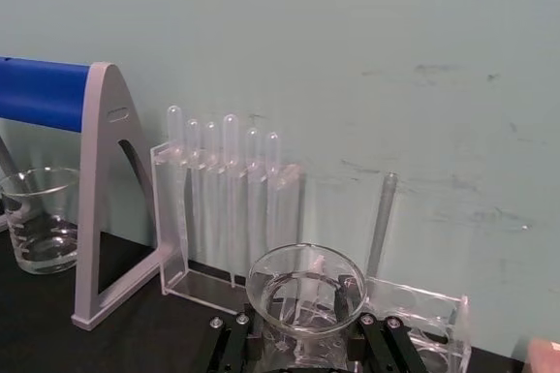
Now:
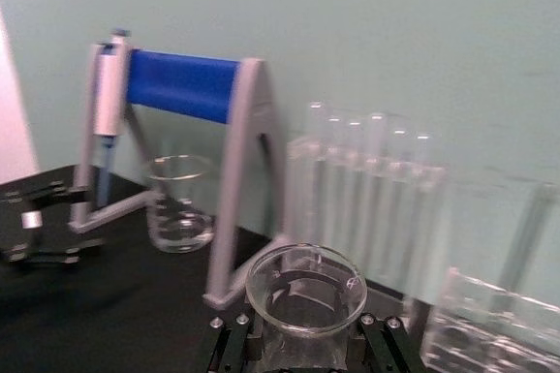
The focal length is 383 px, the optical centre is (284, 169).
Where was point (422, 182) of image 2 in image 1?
[278, 180]
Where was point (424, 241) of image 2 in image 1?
[295, 237]
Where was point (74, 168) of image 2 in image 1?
out of view
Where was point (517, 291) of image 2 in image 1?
[377, 275]
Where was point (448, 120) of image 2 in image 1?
[302, 119]
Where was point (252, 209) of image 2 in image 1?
[133, 220]
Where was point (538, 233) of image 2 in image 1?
[387, 219]
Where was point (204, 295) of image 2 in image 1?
[73, 317]
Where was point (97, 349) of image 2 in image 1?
out of view
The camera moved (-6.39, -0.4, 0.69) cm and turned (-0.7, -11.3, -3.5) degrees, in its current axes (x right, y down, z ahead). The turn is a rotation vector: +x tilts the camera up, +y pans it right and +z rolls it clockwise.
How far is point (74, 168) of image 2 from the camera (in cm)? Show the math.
Match in image 1: out of view, so can't triangulate
Depth: about 81.4 cm
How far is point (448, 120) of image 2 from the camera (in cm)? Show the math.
Match in image 1: (302, 119)
Lens distortion: small
Corrected for the turn = (302, 119) rotated by (0.7, 11.3, 3.5) degrees = (383, 116)
Disparity in x = 383 - 448 = -65 px
Pixels from centre = 383 - 284 = 99 px
Depth = (focal length * move right - pixels from centre * move ahead) / disparity = (383 * (-6.39) - 99 * 0.69) / (-65) = (-2447.37 - 68.31) / (-65) = -2515.68 / (-65) = 38.7 cm
